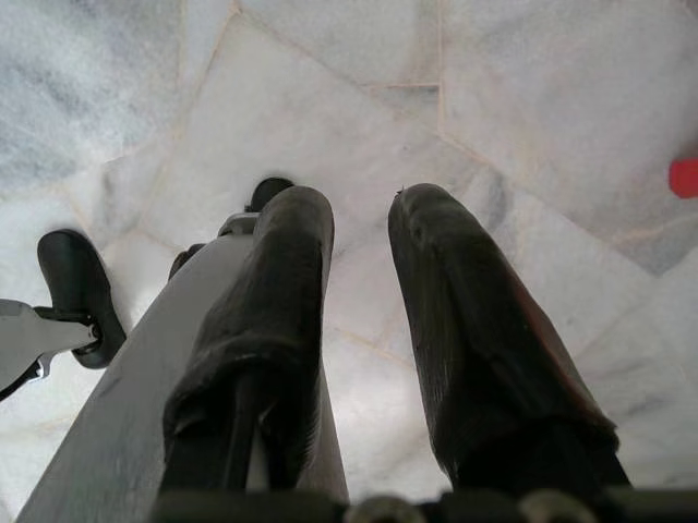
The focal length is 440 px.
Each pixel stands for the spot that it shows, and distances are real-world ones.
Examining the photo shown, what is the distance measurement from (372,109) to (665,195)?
500mm

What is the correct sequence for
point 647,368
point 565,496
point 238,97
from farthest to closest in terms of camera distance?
point 647,368 > point 238,97 > point 565,496

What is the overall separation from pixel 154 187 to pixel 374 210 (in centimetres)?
30.8

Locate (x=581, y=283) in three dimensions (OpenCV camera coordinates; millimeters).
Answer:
(383, 45, 723)

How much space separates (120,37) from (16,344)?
0.394 meters

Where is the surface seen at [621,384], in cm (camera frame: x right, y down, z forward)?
(48.4, 22.7, 78.0)

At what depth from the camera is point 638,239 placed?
0.720 m

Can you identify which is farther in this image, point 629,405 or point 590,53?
point 629,405

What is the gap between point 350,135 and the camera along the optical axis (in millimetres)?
619

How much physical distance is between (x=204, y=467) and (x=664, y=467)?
3.484 feet

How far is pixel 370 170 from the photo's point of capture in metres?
0.632

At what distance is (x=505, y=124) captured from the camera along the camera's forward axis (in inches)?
25.42

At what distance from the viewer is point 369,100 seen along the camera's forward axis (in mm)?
612

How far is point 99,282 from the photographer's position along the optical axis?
0.606 metres

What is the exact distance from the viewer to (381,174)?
25.01 inches

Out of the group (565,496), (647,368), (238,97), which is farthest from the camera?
(647,368)

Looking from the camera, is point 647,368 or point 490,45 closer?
point 490,45

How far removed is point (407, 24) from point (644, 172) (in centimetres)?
44.0

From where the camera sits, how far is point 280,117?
603 millimetres

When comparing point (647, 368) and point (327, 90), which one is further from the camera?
point (647, 368)

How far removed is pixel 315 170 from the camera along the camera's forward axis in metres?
0.623

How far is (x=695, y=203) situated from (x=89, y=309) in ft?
3.078

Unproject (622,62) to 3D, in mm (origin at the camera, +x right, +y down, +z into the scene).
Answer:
(405, -288, 651)
